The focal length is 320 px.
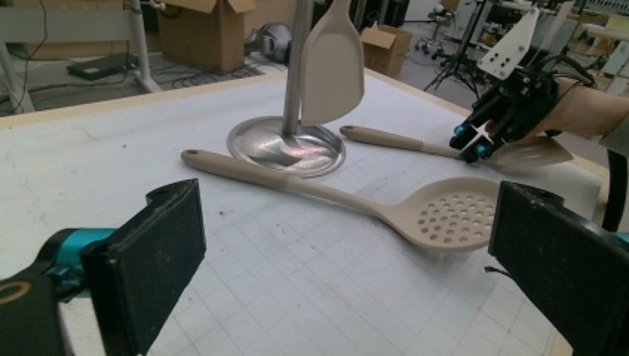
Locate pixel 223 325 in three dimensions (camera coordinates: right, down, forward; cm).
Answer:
(-6.1, 9.8, 21.3)

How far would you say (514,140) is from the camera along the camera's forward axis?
410 mm

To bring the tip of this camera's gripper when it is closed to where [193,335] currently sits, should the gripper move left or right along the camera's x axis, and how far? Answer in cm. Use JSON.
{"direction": "left", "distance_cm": 8.7}

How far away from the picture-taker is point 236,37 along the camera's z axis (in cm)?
227.6

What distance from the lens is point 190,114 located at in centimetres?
43.7

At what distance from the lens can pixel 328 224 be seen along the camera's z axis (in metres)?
0.306

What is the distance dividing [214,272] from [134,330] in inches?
7.65

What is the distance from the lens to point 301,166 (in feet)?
1.222

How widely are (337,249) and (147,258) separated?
0.229m

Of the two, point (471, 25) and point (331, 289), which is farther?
point (471, 25)

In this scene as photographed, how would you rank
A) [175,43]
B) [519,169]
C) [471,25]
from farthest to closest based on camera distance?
1. [471,25]
2. [175,43]
3. [519,169]

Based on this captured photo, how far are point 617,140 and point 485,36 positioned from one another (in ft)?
12.215

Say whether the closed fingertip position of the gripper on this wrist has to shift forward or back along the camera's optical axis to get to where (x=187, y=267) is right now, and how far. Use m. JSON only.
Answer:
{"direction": "back", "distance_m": 0.030}

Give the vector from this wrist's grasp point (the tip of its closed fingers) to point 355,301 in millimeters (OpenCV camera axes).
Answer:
(21, 86, 129)

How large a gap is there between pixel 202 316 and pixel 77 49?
97.64 inches

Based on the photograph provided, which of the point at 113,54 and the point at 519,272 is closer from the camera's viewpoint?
the point at 519,272

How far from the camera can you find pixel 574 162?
517 mm

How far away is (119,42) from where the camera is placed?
1995mm

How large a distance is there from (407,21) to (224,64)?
94.57 inches

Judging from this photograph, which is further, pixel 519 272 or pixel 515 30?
pixel 515 30

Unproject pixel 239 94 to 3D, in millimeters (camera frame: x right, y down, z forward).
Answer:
(-121, -135, 520)

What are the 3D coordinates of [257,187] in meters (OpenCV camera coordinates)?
(-0.059, 0.010, 0.335)

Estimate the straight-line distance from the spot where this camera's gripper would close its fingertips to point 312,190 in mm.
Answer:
211

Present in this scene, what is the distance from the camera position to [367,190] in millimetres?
360

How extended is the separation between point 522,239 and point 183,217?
0.085 meters

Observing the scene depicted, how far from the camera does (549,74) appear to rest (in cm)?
37.9

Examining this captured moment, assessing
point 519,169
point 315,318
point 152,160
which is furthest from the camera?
point 519,169
